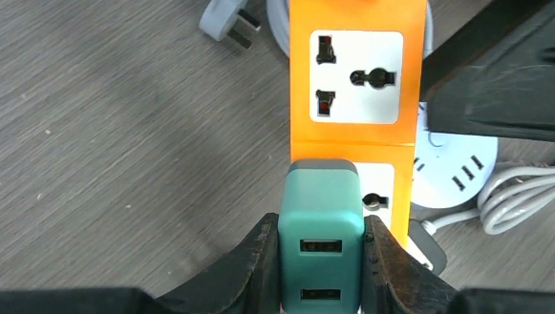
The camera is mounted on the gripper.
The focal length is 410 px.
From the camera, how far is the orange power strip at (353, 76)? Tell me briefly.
Looks like 14.9 centimeters.
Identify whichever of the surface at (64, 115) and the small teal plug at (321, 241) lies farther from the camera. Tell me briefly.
Looks like the surface at (64, 115).
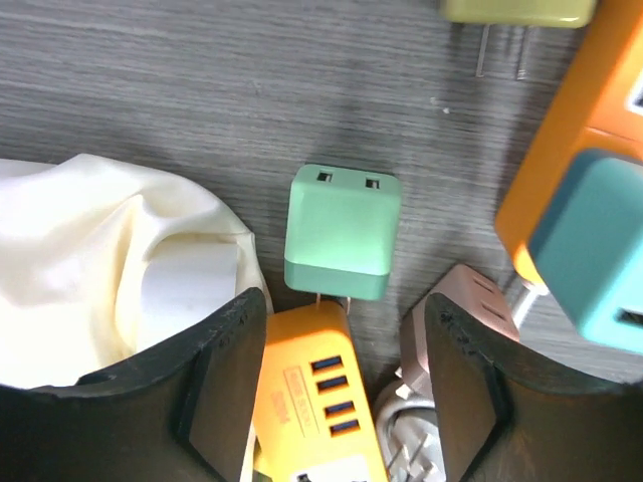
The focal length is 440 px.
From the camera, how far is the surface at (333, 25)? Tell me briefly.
Looks like 14.9 centimeters.
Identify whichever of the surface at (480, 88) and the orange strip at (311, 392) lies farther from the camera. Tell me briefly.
Looks like the orange strip at (311, 392).
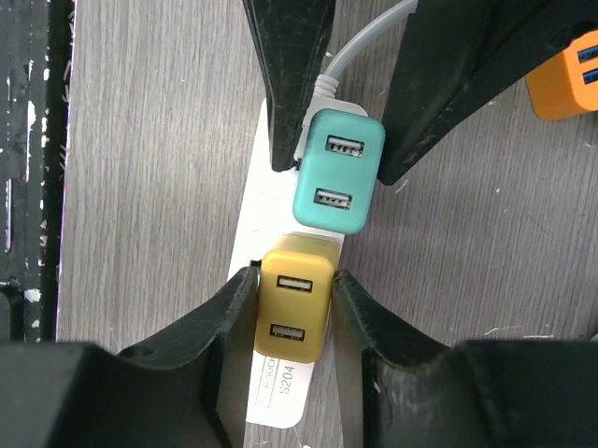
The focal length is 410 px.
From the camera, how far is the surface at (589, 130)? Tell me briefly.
Looks like 20.6 centimeters.
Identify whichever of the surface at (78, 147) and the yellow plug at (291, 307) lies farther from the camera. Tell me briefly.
Looks like the surface at (78, 147).
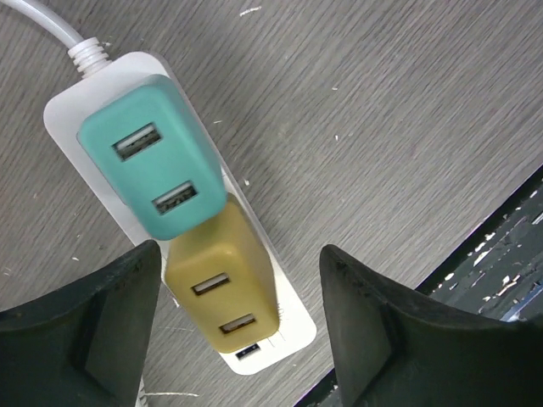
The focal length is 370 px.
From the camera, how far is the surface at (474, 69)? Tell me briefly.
Looks like 18.6 centimeters.
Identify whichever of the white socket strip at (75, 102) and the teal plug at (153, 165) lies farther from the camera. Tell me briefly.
Looks like the white socket strip.
